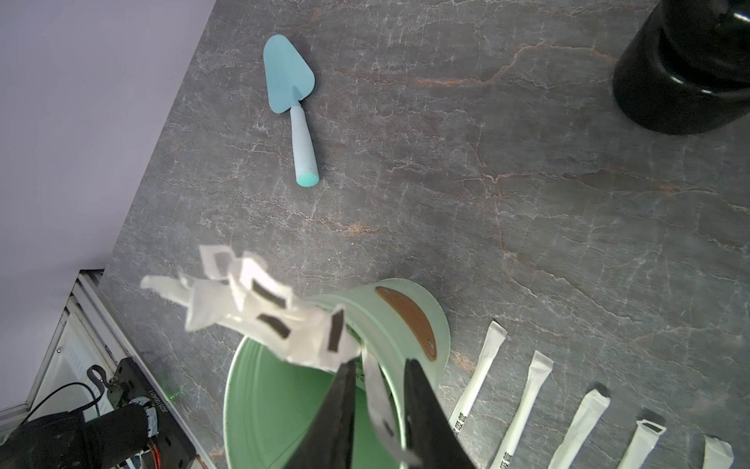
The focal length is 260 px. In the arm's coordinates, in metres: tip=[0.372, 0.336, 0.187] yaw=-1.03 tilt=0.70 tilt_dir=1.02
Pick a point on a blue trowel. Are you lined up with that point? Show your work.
Blue trowel: at (290, 79)
Where the gripper would land if lowered vertically: (439, 312)
Gap right in the image ~ -0.183 m
Gap up in the image ~ 0.262 m
Image right, in the arm's axes = (cos(yaw), sin(yaw)) = (cos(-1.03), sin(-1.03)) = (0.515, -0.857)
Image up, in the arm's axes = (-sin(yaw), cos(yaw)) = (0.857, 0.515)
Move = gap right * image right + gap up * image up = -0.183 * (0.515, -0.857) + 0.262 * (0.857, 0.515) = (0.130, 0.292) m
New position = tip + move = (0.372, 0.336) + (0.130, 0.292) = (0.502, 0.628) m
Distance to move = sqrt(0.130**2 + 0.292**2) = 0.320 m
Lined up (within 0.02 m)? 0.320 >= 0.02, so no
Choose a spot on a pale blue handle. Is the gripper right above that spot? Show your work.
Pale blue handle: at (306, 167)
Where the gripper would land if lowered vertically: (439, 312)
Gap right in the image ~ -0.142 m
Gap up in the image ~ 0.142 m
Image right, in the arm's axes = (cos(yaw), sin(yaw)) = (cos(-1.03), sin(-1.03)) = (0.515, -0.857)
Image up, in the arm's axes = (-sin(yaw), cos(yaw)) = (0.857, 0.515)
Move = gap right * image right + gap up * image up = -0.142 * (0.515, -0.857) + 0.142 * (0.857, 0.515) = (0.049, 0.195) m
New position = tip + move = (0.372, 0.336) + (0.049, 0.195) = (0.421, 0.531) m
Distance to move = sqrt(0.049**2 + 0.195**2) = 0.201 m
Lined up (within 0.02 m)? 0.201 >= 0.02, so no
